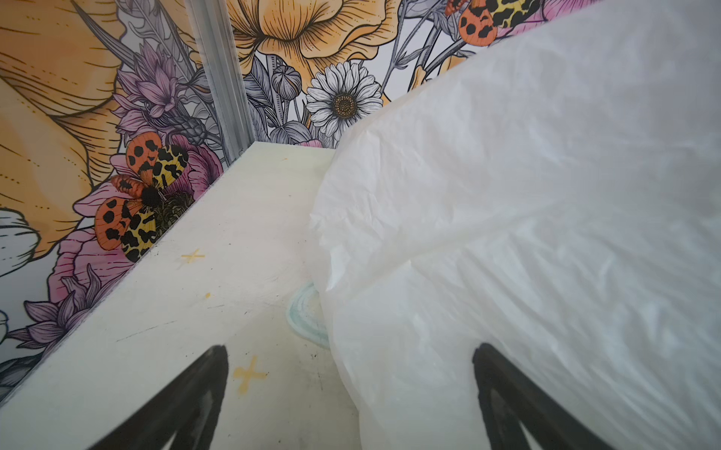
1. Has the point at (x=471, y=36) got more than 230 mm of space between it and the camera?
yep
2. Has the point at (x=231, y=277) got more than 380 mm of space between it and the camera?
nope
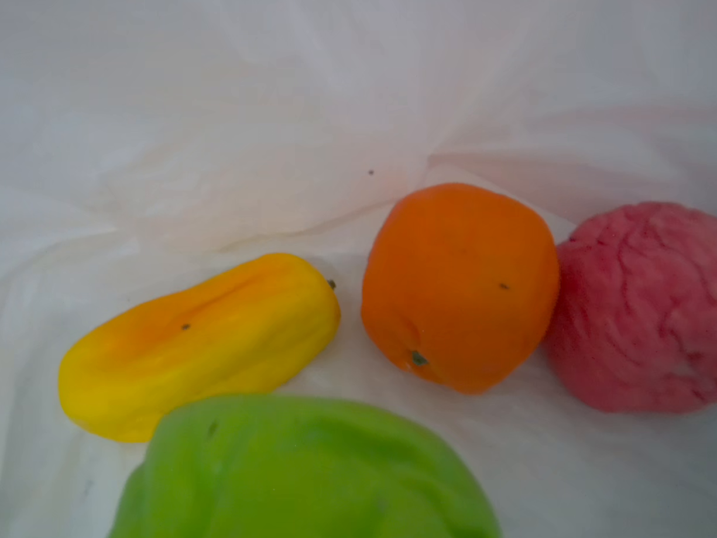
3. Has the point at (x=653, y=450) got more than 400 mm of space between it and the camera?
nope
4. Has the point at (x=181, y=475) got more than 120 mm of space between it and the camera?
nope
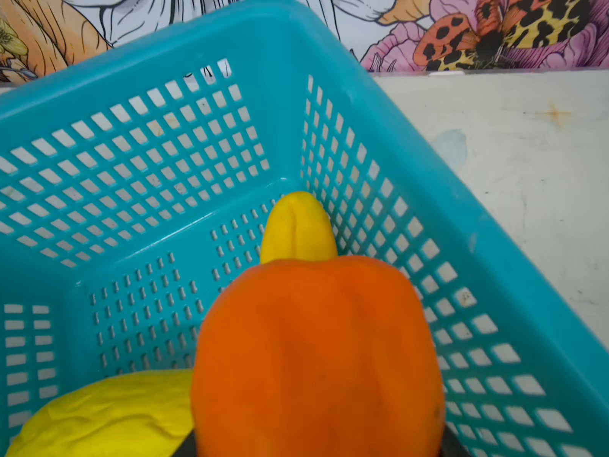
5. Has the point at (x=136, y=319) got more than 100 mm of space between it and the camera?
yep
6. Has the point at (x=77, y=24) got more than 500 mm of space between it and the camera?
nope
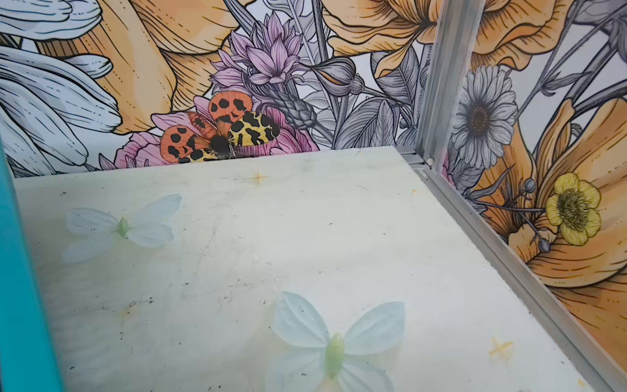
7. Has the point at (x=202, y=10) got more than 200 mm of space between it and the camera?
yep
8. Has the point at (x=100, y=61) got more than 300 mm of space between it and the camera?
yep
